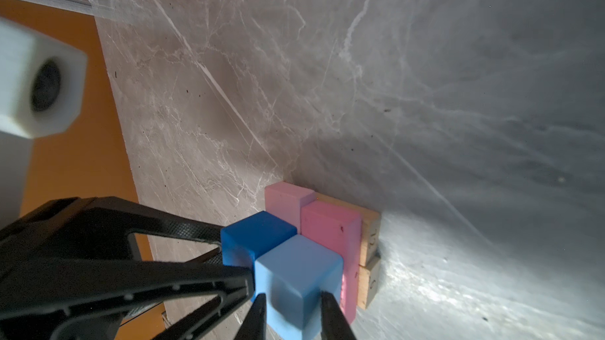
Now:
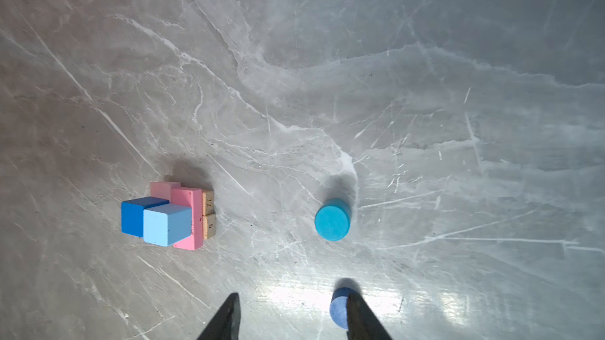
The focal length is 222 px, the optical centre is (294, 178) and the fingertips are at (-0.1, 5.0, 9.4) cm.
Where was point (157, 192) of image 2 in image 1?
[276, 206]
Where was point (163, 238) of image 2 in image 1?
out of view
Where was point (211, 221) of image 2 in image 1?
[373, 275]
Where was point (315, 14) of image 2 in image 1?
out of view
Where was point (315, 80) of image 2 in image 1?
out of view
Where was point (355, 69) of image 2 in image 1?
out of view
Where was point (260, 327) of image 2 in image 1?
out of view
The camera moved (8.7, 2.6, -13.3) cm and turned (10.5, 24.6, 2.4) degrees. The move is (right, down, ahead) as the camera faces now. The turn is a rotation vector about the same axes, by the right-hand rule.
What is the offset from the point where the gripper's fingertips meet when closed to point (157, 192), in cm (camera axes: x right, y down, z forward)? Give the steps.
Same point in image 1: (276, 206)
Lens distortion: small
Without the rotation = (276, 206) rotated by (-10.5, -24.6, -2.4) degrees = (168, 260)
Disparity in y = 260 - 192 = 68 px
Pixels from centre = 260 - 178 = 82 px
Depth = (focal length * move down - pixels from centre * move ahead) / disparity = (222 * 2.6 - 82 * (-13.3)) / 68 = (577.2 - (-1090.6)) / 68 = 1667.8 / 68 = 24.5 cm
Right of the camera ≈ -15.0 cm
Down from the camera ≈ 1.4 cm
From the fingertips = (right, down, depth) - fingertips = (-15.0, 1.4, 24.5) - (-0.1, 5.0, 9.4) = (-14.9, -3.6, 15.1) cm
Between the fingers? no
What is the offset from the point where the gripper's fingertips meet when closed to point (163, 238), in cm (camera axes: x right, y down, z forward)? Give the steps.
Same point in image 1: out of view, so can't triangulate
Estimated depth ≈ 20.5 cm
Right of the camera ≈ -12.0 cm
Down from the camera ≈ 5.2 cm
From the fingertips = (right, down, depth) - fingertips = (-12.0, 5.2, 20.5) - (-0.1, 5.0, 9.4) = (-11.9, 0.2, 11.1) cm
Between the fingers? no
